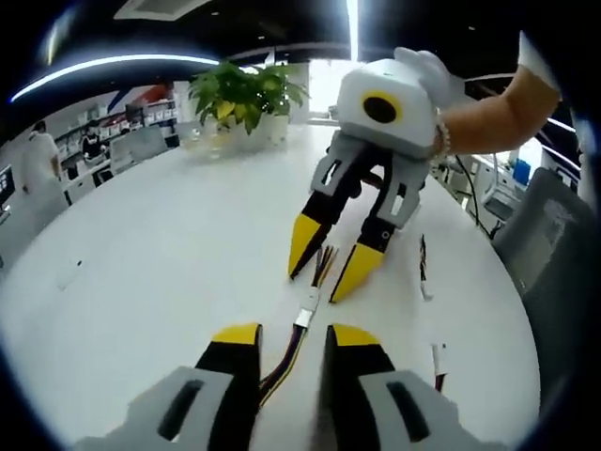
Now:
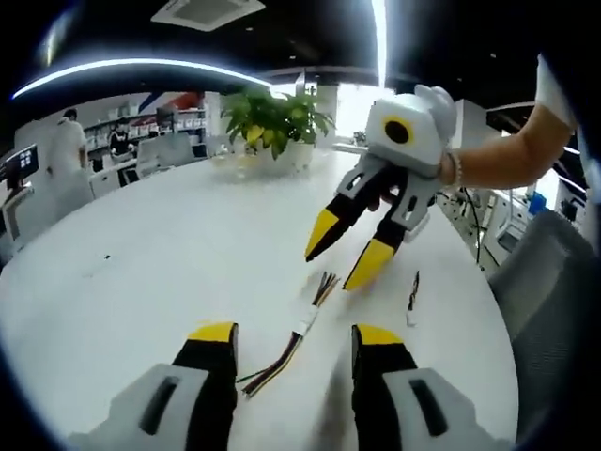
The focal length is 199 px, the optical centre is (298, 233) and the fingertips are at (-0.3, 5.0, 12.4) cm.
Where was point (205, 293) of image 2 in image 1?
[185, 288]
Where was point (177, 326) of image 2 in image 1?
[165, 326]
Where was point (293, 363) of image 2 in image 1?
[299, 358]
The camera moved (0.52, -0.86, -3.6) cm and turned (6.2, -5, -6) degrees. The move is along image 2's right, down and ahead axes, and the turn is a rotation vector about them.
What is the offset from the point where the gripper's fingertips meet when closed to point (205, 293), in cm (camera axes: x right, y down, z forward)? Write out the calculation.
Same point in image 1: (185, 288)
Lens distortion: too large to triangulate
Estimated depth ≈ 19.1 cm
Right of the camera ≈ -10.2 cm
Down from the camera ≈ 6.6 cm
From the fingertips = (right, down, depth) - fingertips = (-10.2, 6.6, 19.1) - (-0.3, 5.0, 12.4) = (-9.9, 1.6, 6.7) cm
Would closing now pinch that exact spot? no
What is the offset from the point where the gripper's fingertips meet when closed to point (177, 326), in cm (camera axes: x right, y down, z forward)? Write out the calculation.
Same point in image 1: (165, 326)
Lens distortion: too large to triangulate
Estimated depth ≈ 14.7 cm
Right of the camera ≈ -11.5 cm
Down from the camera ≈ 8.8 cm
From the fingertips = (right, down, depth) - fingertips = (-11.5, 8.8, 14.7) - (-0.3, 5.0, 12.4) = (-11.2, 3.8, 2.3) cm
Would closing now pinch that exact spot? no
